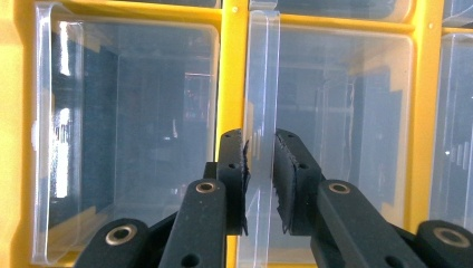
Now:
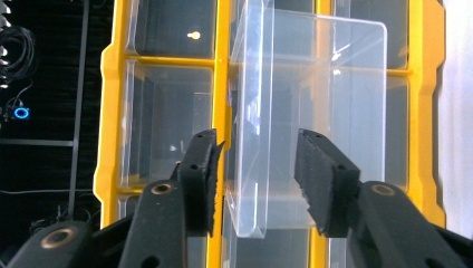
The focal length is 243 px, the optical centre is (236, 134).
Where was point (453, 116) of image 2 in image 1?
out of view
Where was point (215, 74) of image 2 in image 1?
[224, 34]
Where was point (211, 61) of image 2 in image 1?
[214, 12]
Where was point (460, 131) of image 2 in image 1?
out of view
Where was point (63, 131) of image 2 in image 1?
hidden
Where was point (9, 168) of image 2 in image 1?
out of view
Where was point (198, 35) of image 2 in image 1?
out of view
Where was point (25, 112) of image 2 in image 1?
out of view
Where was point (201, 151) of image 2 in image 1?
on the gripper
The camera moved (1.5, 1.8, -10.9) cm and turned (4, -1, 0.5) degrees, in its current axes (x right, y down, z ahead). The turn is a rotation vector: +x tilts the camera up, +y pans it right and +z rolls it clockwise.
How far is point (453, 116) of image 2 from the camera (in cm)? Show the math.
In image 1: out of view, so can't triangulate
Estimated depth: about 22.0 cm
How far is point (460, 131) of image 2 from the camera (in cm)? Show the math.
In image 1: out of view, so can't triangulate
Estimated depth: about 21.3 cm
